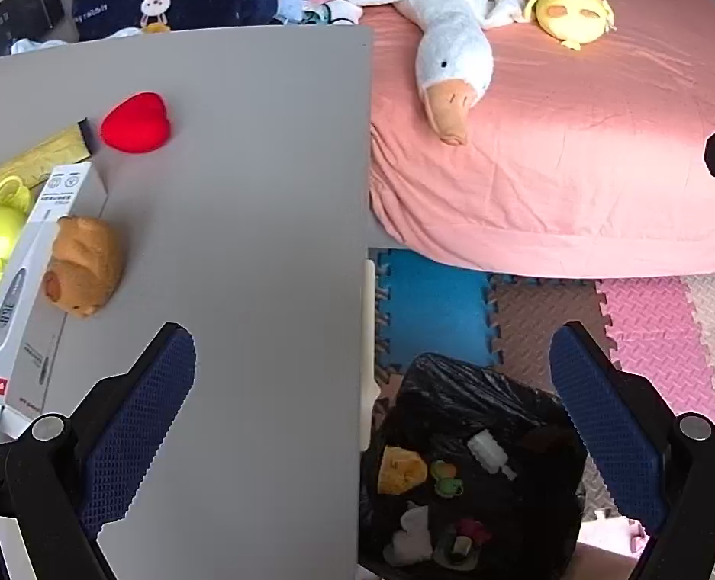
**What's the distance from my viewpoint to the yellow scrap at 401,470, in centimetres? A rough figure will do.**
About 82cm from the camera.

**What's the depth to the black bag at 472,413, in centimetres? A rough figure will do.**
I'd say 81cm.

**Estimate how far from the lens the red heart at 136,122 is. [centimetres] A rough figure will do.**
Somewhere near 25cm.

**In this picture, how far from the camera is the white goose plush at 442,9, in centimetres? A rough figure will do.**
Depth: 79cm.

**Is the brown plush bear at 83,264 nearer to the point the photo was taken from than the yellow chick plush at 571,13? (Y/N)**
Y

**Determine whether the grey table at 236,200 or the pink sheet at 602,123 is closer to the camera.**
The grey table, by the look of it.

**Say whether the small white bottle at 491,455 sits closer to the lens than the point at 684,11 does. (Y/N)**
Y

